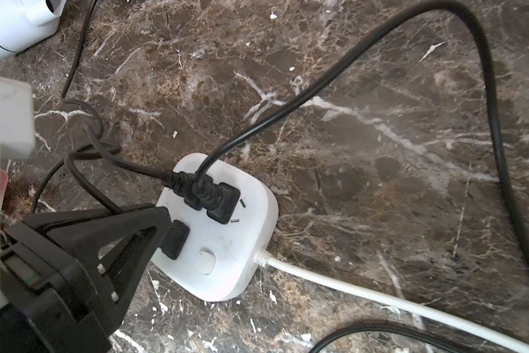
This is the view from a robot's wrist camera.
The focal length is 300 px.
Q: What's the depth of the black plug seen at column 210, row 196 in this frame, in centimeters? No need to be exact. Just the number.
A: 21
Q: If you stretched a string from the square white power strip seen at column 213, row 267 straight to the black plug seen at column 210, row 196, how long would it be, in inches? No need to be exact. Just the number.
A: 2
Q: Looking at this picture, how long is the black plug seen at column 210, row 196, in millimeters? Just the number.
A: 50
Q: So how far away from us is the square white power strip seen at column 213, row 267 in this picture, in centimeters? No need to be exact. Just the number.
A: 22
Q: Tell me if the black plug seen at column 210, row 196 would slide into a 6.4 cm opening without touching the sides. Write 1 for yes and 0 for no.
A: 1
